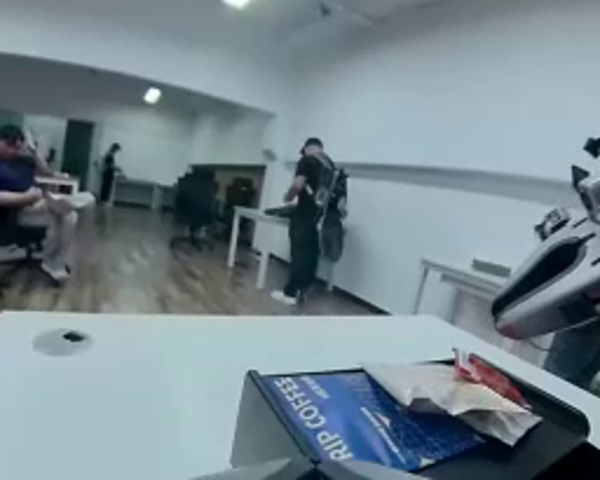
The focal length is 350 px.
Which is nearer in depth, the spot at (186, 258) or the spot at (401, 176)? spot at (401, 176)
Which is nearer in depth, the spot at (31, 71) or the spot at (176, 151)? spot at (31, 71)
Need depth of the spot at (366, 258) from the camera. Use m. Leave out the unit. 3.5
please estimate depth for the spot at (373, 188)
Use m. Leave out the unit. 3.5
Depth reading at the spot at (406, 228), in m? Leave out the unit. 3.2
